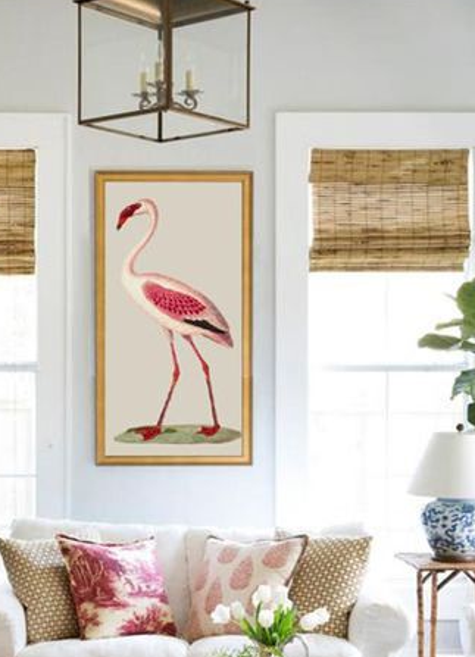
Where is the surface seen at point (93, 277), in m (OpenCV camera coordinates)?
(-0.69, -0.24, 5.63)

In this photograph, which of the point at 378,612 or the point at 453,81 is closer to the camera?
the point at 378,612

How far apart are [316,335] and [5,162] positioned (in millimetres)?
1704

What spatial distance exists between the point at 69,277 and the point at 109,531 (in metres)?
1.31

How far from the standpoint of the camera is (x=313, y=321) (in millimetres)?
5720

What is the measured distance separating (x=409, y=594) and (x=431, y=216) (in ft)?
5.98

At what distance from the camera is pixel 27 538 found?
4.91m

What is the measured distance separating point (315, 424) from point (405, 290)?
78cm

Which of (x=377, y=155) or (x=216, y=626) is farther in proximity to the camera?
(x=377, y=155)

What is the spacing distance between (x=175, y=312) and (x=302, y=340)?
0.62m

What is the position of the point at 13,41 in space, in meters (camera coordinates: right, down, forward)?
(-1.06, -1.35, 5.68)

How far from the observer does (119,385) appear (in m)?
5.56

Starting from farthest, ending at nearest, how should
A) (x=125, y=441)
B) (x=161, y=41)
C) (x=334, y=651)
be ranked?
(x=125, y=441) > (x=334, y=651) > (x=161, y=41)

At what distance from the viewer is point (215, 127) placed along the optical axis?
9.54 feet

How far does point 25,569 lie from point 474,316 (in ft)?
7.07

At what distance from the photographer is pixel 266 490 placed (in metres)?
5.60

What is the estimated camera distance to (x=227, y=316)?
561 centimetres

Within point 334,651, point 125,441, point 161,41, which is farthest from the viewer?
point 125,441

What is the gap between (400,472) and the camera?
18.6 feet

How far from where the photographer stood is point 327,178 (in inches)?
224

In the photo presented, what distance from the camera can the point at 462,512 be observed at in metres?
4.83

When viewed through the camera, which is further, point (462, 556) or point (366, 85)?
point (366, 85)

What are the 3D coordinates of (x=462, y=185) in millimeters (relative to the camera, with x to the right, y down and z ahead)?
(1080, -682, 5719)
